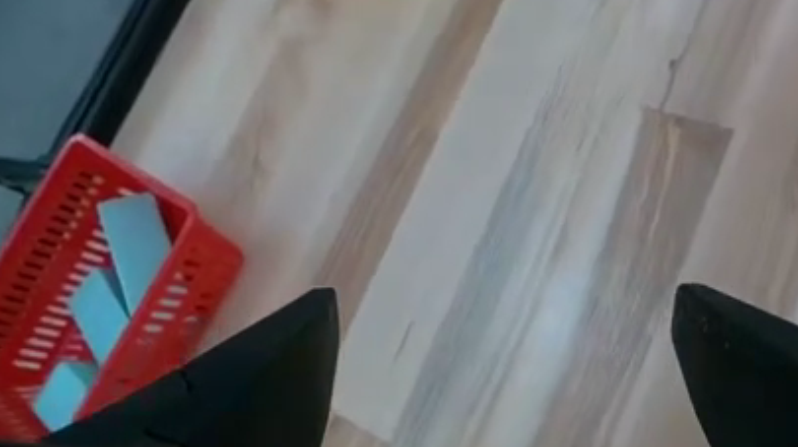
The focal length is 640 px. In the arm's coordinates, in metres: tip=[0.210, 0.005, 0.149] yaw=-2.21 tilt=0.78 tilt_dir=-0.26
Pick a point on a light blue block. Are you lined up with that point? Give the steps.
Light blue block: at (69, 383)
Spot straight below the gripper: (617, 392)
Gap right in the picture ≈ -0.271 m
Gap up in the picture ≈ 0.009 m
Picture right, in the arm's axes = (cos(yaw), sin(yaw)) = (cos(-2.21), sin(-2.21)) = (-0.597, -0.803)
Picture up, in the arm's axes = (-sin(yaw), cos(yaw)) = (0.803, -0.597)
Move = gap right × picture right + gap up × picture up = -0.271 × (-0.597, -0.803) + 0.009 × (0.803, -0.597) = (0.169, 0.212) m
New position = tip + move = (0.210, 0.005) + (0.169, 0.212) = (0.379, 0.217) m
Length of the move = √(0.169² + 0.212²) = 0.271 m
Lined up (within 0.02 m)? 0.271 ≥ 0.02, so no
